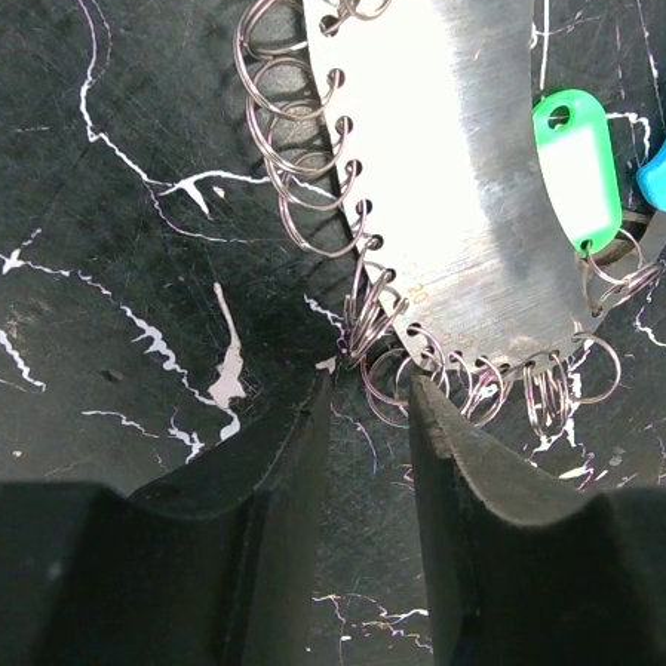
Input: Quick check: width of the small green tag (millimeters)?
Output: Close to 18 mm.
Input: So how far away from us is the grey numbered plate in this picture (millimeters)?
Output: Roughly 127 mm.
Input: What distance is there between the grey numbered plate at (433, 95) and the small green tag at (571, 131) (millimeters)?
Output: About 39 mm, straight-line.
